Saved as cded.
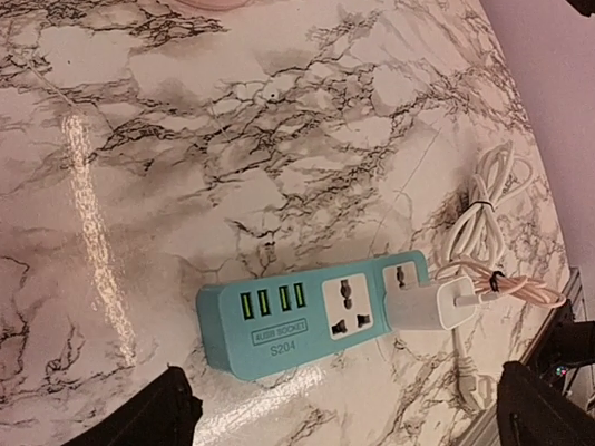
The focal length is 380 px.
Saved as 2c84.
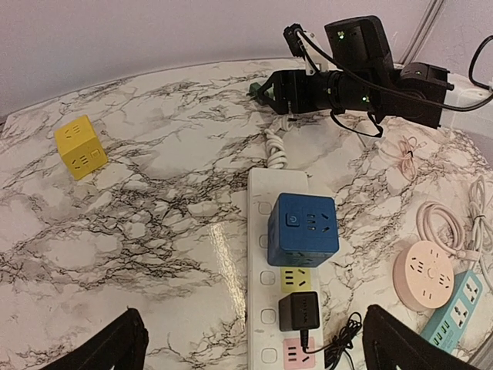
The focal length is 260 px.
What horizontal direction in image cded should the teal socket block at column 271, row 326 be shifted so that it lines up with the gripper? right
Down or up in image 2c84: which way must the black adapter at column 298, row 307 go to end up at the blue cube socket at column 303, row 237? up
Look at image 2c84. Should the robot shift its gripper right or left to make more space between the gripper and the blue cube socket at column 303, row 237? left
